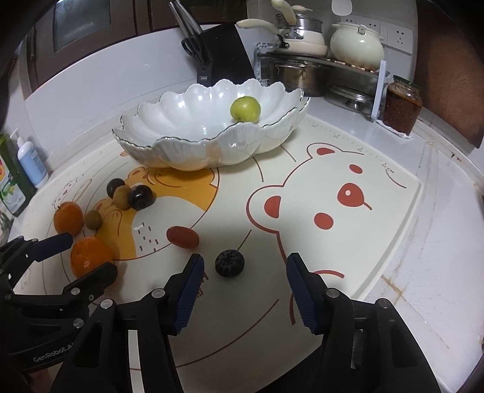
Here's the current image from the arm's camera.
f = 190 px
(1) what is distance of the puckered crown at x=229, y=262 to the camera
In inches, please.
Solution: 5.0 inches
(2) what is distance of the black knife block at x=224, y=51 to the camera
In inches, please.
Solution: 13.5 inches
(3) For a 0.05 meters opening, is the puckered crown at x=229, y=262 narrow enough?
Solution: yep
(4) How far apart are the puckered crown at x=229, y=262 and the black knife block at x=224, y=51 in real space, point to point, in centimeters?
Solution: 48.3 centimeters
